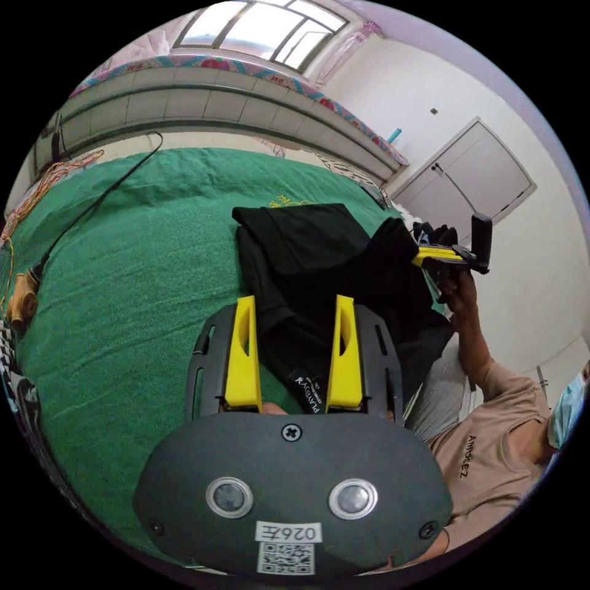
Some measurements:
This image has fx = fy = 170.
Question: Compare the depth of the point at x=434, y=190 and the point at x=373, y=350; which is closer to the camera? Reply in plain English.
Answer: The point at x=373, y=350 is closer.

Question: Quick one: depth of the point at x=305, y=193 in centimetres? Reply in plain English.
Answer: It's about 43.9cm away.

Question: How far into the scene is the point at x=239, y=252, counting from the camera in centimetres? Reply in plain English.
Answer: Depth: 24.5cm.

